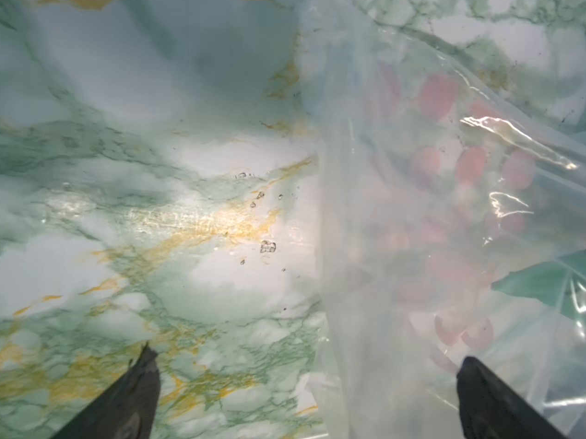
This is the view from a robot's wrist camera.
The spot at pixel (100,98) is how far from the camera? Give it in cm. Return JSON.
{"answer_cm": 11.9}
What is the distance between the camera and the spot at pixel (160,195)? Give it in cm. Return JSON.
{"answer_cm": 14.2}
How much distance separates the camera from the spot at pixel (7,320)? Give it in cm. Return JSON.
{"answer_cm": 14.3}
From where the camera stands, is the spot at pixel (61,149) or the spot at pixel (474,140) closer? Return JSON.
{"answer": "spot at pixel (61,149)"}
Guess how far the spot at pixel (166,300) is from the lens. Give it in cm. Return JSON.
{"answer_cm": 16.6}
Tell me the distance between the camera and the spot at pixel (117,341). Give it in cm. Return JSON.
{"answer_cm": 16.7}
